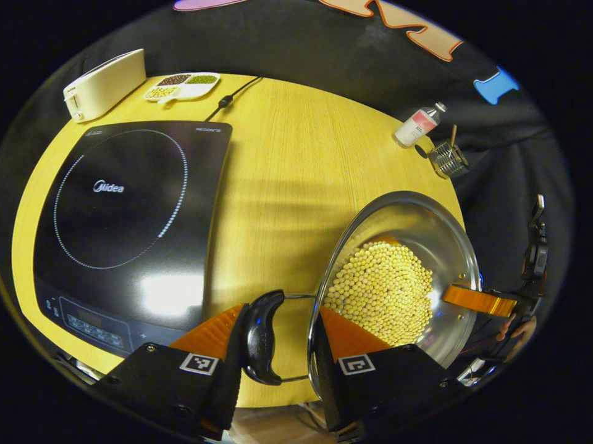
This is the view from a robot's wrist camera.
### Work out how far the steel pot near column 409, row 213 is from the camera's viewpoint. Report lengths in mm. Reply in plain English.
Measured from the camera, the steel pot near column 409, row 213 is 188 mm away.

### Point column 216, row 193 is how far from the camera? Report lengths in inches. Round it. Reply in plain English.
From where the picture was taken, point column 216, row 193 is about 7 in away.

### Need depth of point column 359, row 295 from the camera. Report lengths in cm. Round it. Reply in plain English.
The depth of point column 359, row 295 is 18 cm.

